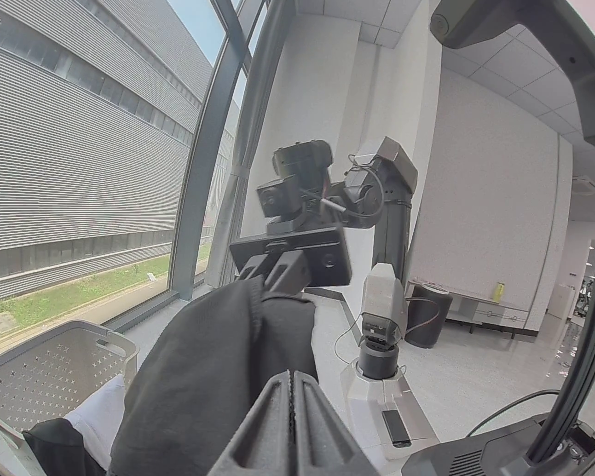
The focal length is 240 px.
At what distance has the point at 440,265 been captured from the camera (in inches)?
90.84

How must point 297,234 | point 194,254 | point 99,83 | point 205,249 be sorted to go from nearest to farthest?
point 297,234, point 99,83, point 194,254, point 205,249

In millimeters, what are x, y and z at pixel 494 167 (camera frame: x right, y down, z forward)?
(2241, -826, 2212)

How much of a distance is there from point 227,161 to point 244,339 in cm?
193.3

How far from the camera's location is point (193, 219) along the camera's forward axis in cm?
154.0

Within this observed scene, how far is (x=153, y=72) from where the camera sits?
0.890 m

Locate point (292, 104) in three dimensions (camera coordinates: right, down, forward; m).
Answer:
(-0.037, -1.206, 1.995)

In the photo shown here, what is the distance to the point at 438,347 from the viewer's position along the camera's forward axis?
168.4 cm

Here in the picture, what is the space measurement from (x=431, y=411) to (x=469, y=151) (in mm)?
2533

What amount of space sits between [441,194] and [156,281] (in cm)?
266.8

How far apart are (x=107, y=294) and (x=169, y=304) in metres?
0.549

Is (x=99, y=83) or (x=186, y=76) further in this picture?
(x=186, y=76)

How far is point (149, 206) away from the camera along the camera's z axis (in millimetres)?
1183

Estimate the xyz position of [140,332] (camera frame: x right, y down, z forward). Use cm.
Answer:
(-82.1, 48.8, 104.2)

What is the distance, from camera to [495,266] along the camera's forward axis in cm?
228.9

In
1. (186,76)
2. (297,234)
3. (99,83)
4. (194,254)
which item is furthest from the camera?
(194,254)

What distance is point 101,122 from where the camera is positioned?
702 mm

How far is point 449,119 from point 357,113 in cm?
106.6

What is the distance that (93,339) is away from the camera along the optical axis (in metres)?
0.499

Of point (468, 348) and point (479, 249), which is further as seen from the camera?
point (479, 249)

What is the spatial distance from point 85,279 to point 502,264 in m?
3.634

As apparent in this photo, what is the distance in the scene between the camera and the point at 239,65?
143.0 cm

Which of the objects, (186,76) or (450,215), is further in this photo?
(450,215)
